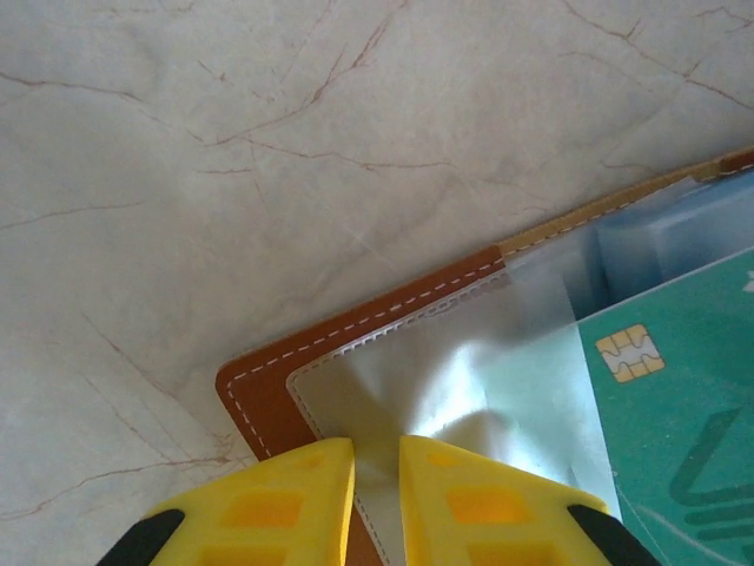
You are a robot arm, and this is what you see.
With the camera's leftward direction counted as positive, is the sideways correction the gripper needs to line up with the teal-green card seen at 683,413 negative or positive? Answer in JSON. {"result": "negative"}
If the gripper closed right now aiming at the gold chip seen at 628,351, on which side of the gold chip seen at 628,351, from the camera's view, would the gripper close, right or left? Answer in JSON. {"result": "left"}
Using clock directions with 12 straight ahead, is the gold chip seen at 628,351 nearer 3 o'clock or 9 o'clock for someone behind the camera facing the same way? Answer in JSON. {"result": "3 o'clock"}
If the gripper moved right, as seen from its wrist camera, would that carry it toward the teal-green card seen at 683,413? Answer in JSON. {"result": "yes"}
